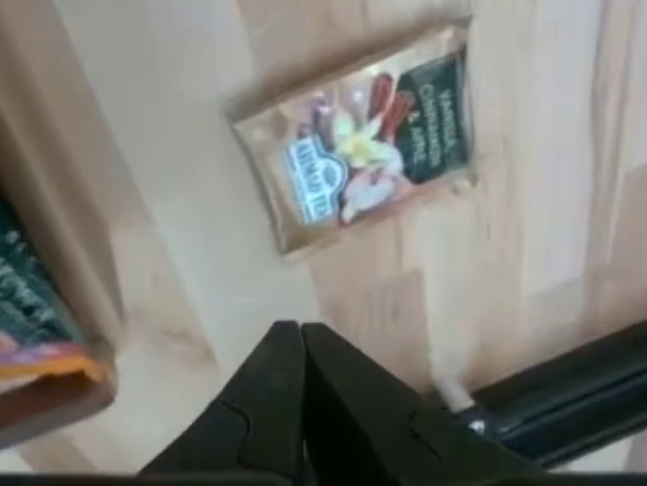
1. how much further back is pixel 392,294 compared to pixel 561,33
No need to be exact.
5 cm
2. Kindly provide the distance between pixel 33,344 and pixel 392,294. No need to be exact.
15 cm
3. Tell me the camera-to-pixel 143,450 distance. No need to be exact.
25 cm
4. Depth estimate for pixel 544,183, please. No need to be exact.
24 cm
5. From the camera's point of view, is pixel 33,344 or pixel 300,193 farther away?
pixel 300,193
